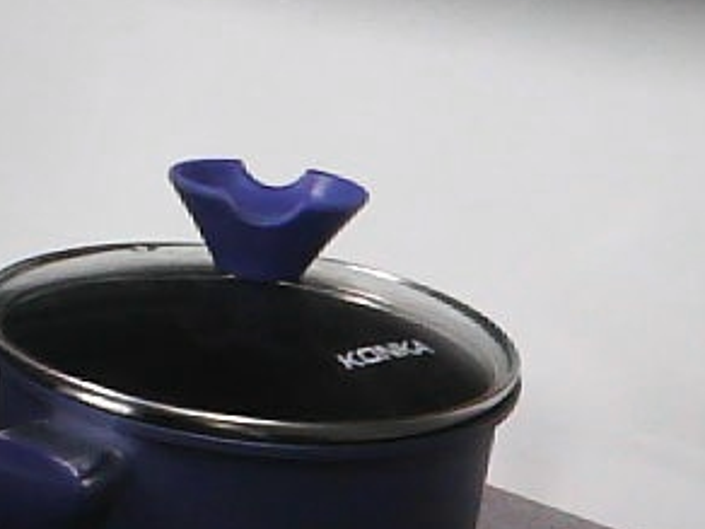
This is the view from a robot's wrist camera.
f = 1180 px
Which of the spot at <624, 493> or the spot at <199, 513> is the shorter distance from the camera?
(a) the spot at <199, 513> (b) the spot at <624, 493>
(a)
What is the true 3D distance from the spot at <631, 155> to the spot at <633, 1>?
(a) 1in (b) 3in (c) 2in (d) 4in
(b)
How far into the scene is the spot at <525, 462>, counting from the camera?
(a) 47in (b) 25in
(b)
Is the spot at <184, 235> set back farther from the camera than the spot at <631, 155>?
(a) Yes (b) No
(a)
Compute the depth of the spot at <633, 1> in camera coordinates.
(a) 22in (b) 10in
(a)
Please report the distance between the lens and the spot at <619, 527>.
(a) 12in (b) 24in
(b)
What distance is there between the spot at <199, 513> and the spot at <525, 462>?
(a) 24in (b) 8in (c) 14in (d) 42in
(c)
